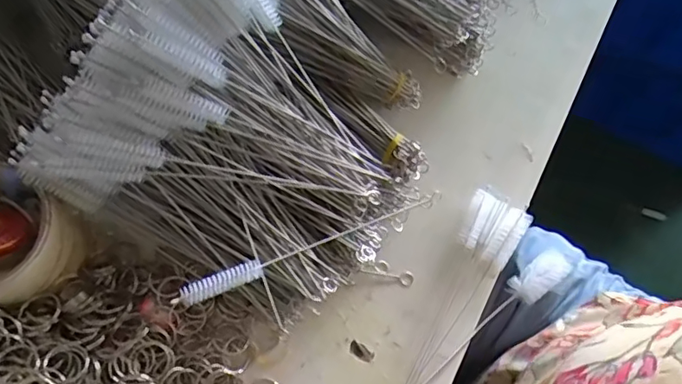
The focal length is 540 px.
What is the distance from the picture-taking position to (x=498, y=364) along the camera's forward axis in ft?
1.40

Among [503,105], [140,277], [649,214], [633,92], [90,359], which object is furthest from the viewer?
[649,214]

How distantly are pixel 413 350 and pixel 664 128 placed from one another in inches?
38.28

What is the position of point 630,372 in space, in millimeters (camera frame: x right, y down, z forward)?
(131, 82, 246)

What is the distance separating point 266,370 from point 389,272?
11.3 centimetres

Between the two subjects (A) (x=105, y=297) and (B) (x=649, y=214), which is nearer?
(A) (x=105, y=297)

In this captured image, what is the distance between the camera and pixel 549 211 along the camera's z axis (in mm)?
1240

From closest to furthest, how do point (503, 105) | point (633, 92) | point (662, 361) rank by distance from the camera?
point (662, 361)
point (503, 105)
point (633, 92)

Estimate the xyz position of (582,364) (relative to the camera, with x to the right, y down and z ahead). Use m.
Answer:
(0.121, 0.087, 0.272)

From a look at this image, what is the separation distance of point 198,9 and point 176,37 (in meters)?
0.02

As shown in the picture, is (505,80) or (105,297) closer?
(105,297)

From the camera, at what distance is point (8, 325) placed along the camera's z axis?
1.090ft

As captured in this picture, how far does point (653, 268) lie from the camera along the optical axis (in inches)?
52.77

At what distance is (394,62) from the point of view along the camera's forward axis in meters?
0.44

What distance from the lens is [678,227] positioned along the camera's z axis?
1265 millimetres

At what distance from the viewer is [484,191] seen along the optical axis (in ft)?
1.41

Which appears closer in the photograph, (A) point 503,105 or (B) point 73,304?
(B) point 73,304

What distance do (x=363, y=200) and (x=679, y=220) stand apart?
1.16 meters

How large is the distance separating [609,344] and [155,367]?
0.27 m

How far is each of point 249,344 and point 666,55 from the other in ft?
3.06

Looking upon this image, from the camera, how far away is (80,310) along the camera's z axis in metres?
0.35

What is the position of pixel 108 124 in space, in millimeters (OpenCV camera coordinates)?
(-132, -38, 308)

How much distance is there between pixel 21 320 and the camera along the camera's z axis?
334mm
